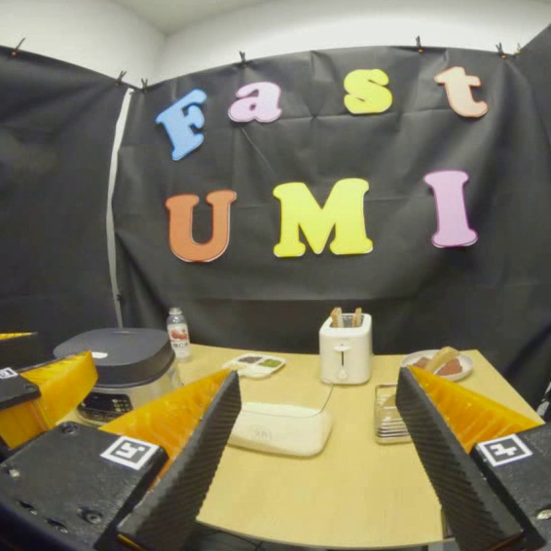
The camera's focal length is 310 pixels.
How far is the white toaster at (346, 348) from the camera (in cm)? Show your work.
Actual size ≈ 13.1 cm
Edge pixels: (319, 348), (371, 348)
Apparent size = 371 − 319 = 52 px
Depth = focal length × actual size / apparent size = 310 × 13.1 / 52 = 78.1 cm
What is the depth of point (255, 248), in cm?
115.2
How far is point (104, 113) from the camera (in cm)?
116.8
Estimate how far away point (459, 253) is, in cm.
100.9
